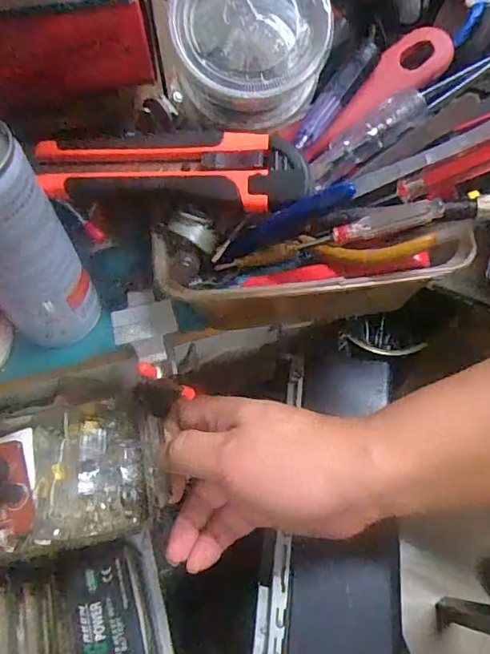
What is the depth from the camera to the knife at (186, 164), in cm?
25.2
